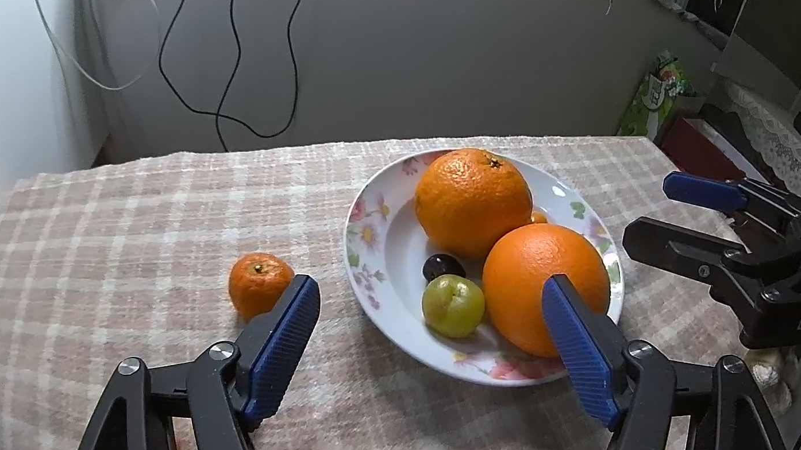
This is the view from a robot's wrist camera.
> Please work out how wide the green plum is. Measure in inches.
1.3
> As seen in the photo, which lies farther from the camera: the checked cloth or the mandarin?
checked cloth
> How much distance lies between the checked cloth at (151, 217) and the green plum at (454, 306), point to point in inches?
8.9
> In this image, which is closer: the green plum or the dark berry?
green plum
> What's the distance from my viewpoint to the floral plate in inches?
8.3
